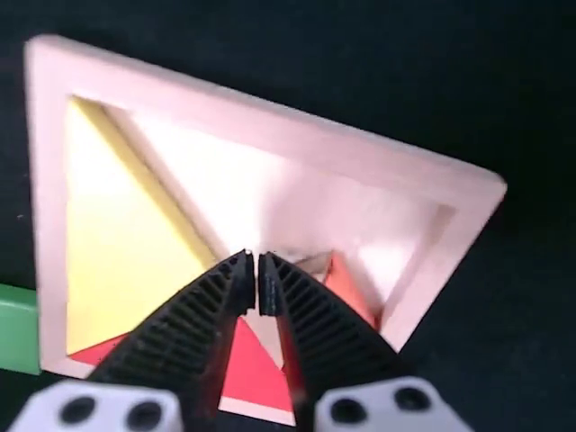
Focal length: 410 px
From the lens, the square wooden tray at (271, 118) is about 10.6 centimetres away.
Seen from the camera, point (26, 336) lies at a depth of 15.0 centimetres.
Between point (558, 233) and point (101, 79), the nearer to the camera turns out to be point (101, 79).
